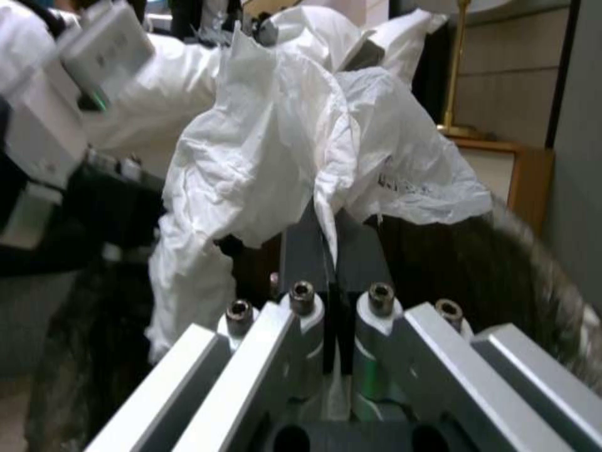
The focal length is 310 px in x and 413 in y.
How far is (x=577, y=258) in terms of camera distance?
2.848 feet

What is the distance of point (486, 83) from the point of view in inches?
39.37

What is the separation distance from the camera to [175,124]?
1.970 feet

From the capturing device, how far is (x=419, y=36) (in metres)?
1.028

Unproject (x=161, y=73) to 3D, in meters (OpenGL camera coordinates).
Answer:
(-0.251, 0.202, -0.541)

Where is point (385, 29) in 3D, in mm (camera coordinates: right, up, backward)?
(274, 492, -1026)

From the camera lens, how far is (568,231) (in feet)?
2.883

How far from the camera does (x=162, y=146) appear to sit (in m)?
0.603

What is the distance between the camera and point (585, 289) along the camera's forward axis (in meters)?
0.857

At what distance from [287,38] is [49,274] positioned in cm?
62.1

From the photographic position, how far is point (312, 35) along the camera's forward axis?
0.778 meters

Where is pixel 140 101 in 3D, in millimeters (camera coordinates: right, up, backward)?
(-285, 163, -535)

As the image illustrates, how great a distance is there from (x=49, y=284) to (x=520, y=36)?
1278 mm

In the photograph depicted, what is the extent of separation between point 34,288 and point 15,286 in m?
0.025

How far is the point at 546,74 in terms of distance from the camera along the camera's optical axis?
87.6 cm
